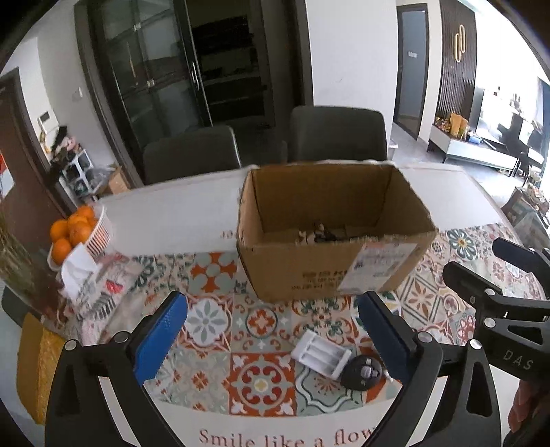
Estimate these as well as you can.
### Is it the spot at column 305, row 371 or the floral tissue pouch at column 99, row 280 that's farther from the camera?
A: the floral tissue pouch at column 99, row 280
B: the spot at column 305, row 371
A

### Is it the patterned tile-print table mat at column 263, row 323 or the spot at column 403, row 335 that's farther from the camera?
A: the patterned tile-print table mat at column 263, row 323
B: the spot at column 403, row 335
A

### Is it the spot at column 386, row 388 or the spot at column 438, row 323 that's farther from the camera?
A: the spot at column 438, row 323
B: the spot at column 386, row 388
A

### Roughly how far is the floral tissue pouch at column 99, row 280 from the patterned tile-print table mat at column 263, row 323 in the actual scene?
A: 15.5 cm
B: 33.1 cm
B

